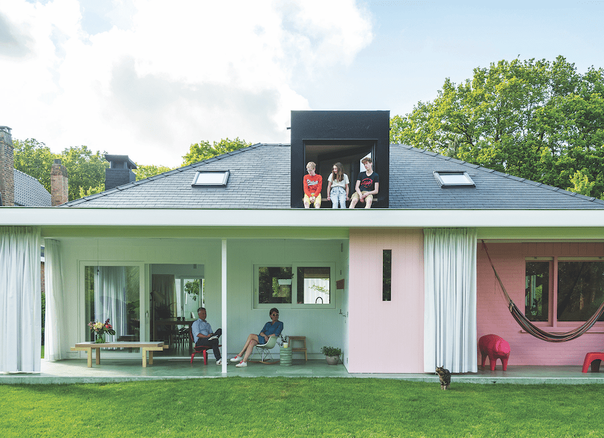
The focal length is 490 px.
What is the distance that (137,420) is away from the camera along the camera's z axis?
5352 mm

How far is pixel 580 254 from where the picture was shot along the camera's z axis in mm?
8742

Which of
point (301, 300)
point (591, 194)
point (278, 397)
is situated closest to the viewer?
point (278, 397)

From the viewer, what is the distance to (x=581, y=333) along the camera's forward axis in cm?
755

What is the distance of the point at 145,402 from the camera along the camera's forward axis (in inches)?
236

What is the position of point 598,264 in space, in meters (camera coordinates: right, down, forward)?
(5.31, 0.82, 8.80)

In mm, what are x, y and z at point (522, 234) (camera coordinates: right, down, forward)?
(3380, 237, 7543)

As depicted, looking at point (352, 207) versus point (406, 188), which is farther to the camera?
point (406, 188)

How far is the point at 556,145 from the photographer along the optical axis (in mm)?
19094

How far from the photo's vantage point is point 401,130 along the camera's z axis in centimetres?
2341

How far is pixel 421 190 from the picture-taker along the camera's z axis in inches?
393

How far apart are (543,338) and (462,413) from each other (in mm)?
2625

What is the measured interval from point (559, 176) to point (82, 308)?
16.4 m

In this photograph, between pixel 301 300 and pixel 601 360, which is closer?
pixel 601 360

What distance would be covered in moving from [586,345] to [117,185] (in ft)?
40.5

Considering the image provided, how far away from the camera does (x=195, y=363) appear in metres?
8.68

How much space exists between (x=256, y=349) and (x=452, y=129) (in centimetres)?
1481

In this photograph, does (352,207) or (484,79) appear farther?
(484,79)

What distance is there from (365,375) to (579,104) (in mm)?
15528

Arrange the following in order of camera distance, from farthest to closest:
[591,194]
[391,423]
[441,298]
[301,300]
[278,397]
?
[591,194], [301,300], [441,298], [278,397], [391,423]

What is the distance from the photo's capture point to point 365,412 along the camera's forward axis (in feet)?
18.5

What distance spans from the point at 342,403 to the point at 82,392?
3.46m

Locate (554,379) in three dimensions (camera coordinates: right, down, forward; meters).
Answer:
(3.72, 2.37, 7.25)
